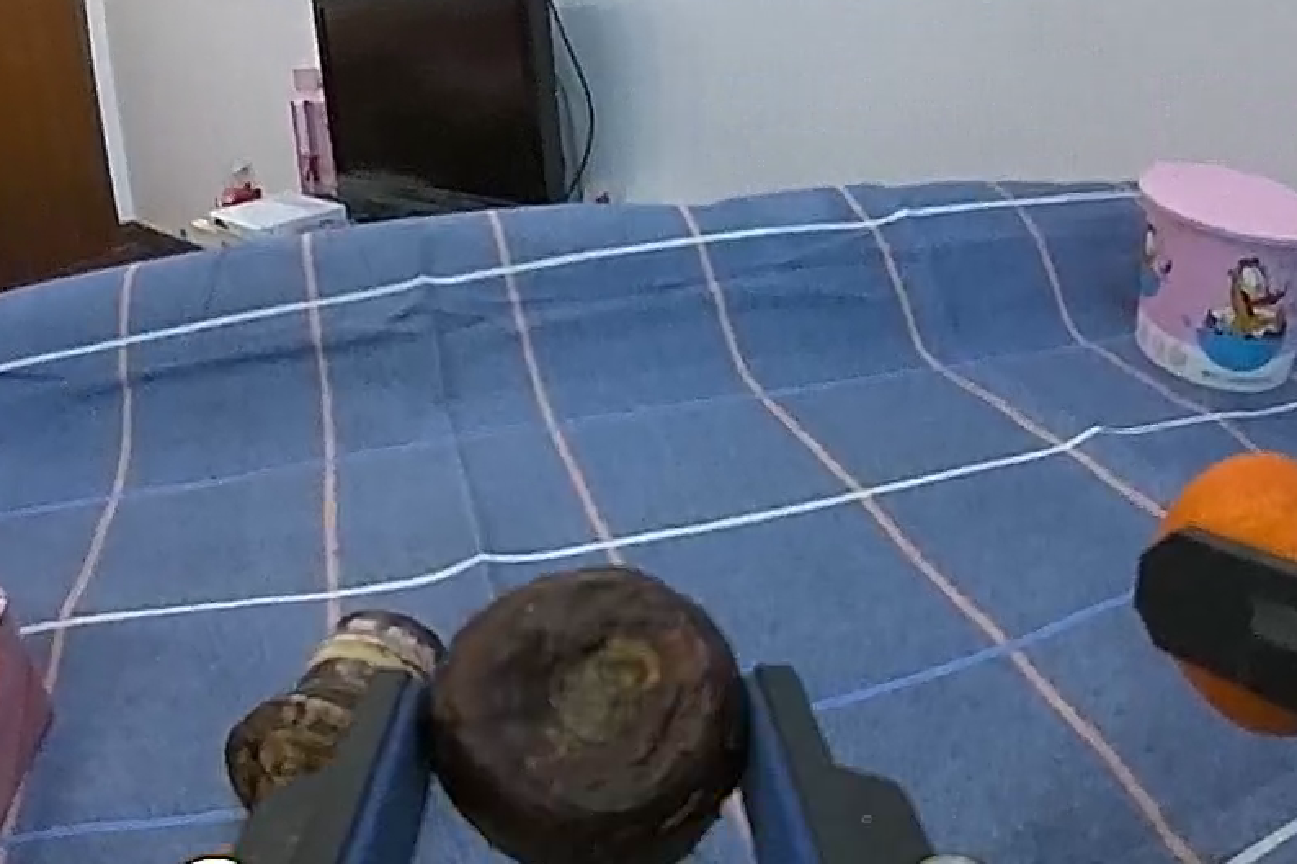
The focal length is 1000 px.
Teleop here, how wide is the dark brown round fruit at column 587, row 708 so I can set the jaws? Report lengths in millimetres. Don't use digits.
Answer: thirty-six millimetres
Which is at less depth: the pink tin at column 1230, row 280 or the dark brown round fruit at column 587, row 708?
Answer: the dark brown round fruit
